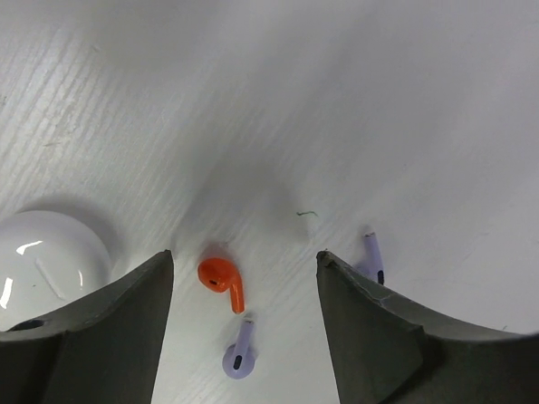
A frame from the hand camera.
Q1. Suppose the white disc gets packed so it sits right over the lilac earbud near (238, 358). In the photo, does the white disc move left or right? Format: JSON
A1. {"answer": "right"}

Q2. Seen from the camera, does reaching the white disc from its left put the hand between the lilac earbud near (238, 358) and the white disc? Format: JSON
A2. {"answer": "no"}

Q3. After turning the picture upside down, would the lilac earbud near (238, 358) end up nearer the bottom edge than the red earbud near (220, 279)? Format: JSON
A3. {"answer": "no"}

